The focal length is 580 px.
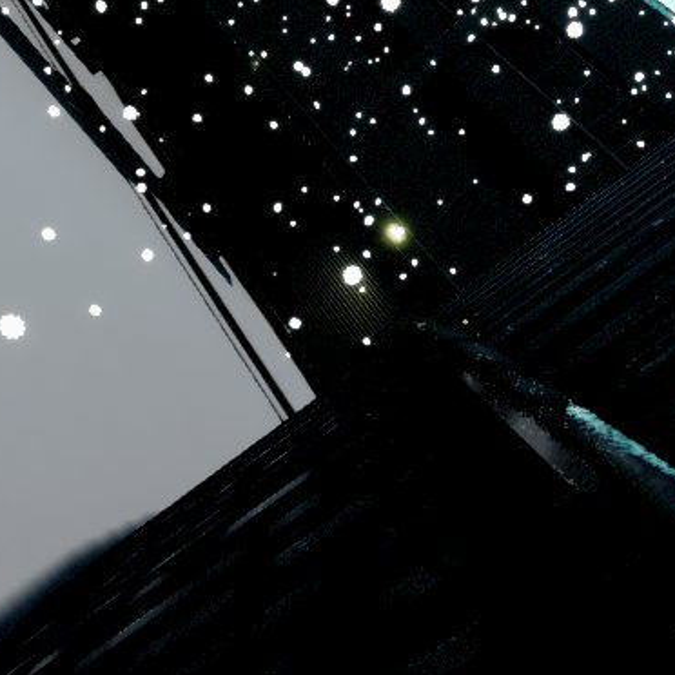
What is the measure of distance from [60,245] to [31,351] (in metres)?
2.72

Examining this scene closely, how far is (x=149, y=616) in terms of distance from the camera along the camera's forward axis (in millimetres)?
1701

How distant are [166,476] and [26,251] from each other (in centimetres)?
310

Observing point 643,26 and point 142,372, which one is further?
point 643,26

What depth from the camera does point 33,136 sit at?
9.30 m

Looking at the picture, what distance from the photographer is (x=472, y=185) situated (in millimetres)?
18898

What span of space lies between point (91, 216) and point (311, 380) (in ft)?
34.3

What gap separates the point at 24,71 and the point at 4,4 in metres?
4.89

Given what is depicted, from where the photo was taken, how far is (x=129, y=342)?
7407 mm

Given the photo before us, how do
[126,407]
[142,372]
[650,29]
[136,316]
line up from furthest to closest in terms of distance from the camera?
[650,29] > [136,316] > [142,372] > [126,407]

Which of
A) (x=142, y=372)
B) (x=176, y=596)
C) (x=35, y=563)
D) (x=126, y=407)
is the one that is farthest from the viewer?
(x=142, y=372)

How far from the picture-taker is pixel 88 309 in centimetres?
688

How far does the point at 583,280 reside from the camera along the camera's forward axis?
1760 mm

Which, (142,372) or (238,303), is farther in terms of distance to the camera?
(238,303)

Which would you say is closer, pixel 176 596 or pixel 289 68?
pixel 176 596

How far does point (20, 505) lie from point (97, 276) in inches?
183

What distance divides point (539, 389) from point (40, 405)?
15.0 feet

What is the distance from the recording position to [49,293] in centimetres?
624

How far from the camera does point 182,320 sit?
10169 millimetres

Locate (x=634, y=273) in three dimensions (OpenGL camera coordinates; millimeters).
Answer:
(745, 172, -1600)

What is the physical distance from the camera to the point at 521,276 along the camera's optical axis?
2430mm

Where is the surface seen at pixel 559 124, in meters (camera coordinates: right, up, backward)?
(2.47, 2.46, -6.90)

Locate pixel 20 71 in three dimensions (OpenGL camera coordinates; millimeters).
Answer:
(-6825, 5713, -11365)
